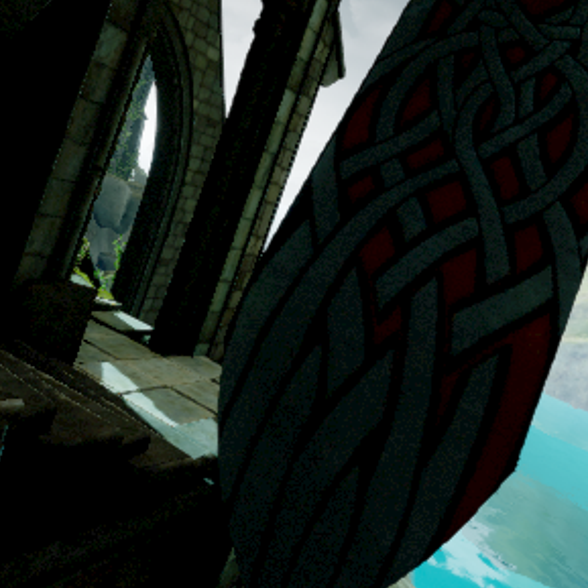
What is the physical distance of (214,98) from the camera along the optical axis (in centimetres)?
1405

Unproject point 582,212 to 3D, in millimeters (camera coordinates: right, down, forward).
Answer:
(1531, -439, 3313)

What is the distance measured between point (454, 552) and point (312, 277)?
1782cm

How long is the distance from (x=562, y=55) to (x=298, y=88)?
618 cm

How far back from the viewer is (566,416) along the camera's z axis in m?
45.1

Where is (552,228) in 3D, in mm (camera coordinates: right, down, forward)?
(1367, -354, 3330)

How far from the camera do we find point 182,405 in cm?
776

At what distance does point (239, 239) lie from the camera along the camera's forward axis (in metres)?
9.62

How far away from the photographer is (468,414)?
10.3ft

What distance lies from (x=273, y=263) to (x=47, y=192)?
381 centimetres

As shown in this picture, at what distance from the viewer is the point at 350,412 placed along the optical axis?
10.8ft

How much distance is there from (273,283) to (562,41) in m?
2.29

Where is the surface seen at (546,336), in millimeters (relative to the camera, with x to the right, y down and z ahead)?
(1242, 194, 3171)

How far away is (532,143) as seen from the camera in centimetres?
350

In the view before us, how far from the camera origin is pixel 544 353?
3.15m

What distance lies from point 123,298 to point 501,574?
42.2 ft

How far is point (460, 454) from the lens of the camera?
309 cm
